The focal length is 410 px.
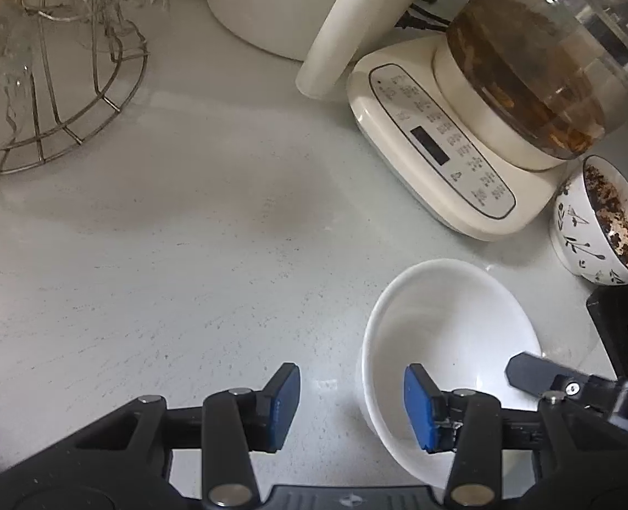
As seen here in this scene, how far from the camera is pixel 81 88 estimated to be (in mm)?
220

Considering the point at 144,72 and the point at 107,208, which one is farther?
the point at 144,72

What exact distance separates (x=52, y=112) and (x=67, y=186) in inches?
2.13

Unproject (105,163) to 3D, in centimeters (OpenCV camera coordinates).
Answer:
(-12.2, -5.4, 21.5)

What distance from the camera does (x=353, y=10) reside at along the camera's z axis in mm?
197

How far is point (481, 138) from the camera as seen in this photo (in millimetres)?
283

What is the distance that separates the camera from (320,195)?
0.258 metres

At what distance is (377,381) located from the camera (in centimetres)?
21.3

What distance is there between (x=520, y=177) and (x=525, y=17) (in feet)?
0.412

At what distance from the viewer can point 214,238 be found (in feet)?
0.730

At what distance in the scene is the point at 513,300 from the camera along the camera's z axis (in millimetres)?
217

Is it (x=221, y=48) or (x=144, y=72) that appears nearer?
(x=144, y=72)

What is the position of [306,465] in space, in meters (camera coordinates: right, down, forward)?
(-0.006, 0.106, 0.191)

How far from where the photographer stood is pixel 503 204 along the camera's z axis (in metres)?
0.266

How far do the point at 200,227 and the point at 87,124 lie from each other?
0.101m

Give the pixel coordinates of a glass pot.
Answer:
(508, 115)

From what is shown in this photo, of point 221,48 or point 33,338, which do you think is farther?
point 221,48

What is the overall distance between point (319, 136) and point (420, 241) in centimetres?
10.0

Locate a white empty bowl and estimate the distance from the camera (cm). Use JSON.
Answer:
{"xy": [450, 329], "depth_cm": 23.2}
